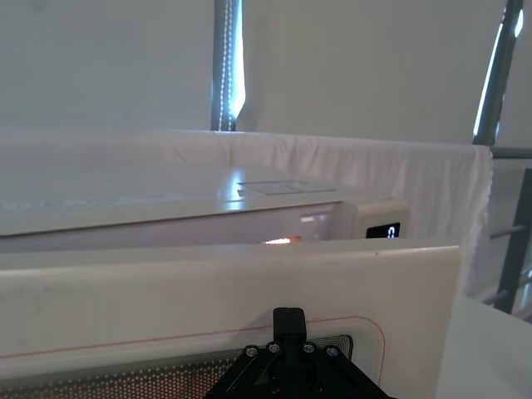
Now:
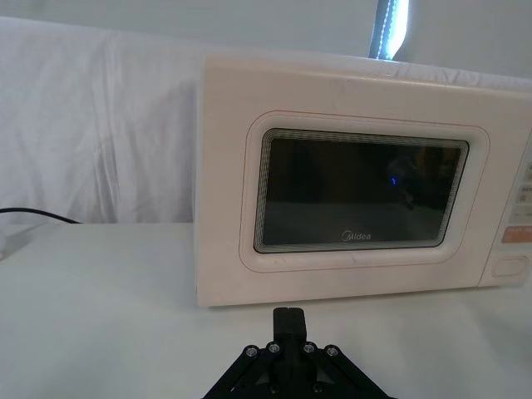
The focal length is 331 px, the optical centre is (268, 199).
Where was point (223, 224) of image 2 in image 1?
out of view
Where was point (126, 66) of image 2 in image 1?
out of view
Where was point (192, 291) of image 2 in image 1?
out of view
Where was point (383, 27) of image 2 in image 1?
[222, 88]
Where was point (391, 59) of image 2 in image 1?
[236, 120]
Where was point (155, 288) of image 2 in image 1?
out of view
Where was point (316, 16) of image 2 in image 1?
[143, 77]
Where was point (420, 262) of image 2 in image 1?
out of view
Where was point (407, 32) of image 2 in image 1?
[248, 93]
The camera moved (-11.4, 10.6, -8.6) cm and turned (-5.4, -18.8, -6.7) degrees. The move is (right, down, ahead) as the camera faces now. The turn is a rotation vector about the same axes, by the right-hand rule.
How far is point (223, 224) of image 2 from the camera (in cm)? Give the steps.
Same point in image 1: out of view, so can't triangulate
Depth by eye ≈ 30.3 cm
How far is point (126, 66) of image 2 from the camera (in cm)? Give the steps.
Same point in image 1: out of view, so can't triangulate
Depth by eye ≈ 53.3 cm
